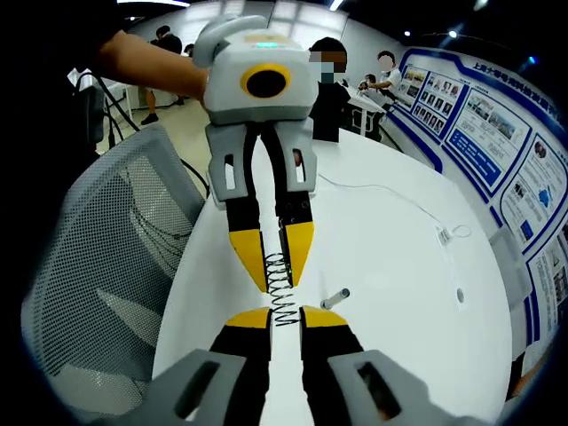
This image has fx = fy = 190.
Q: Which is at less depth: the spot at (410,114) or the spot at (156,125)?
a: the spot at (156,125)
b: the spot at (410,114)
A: a
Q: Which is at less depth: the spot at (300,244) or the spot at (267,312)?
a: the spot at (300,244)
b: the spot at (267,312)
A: b
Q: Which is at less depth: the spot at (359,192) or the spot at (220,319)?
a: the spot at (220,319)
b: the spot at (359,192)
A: a
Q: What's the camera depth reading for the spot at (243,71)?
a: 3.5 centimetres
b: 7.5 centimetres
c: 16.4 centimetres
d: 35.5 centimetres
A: b
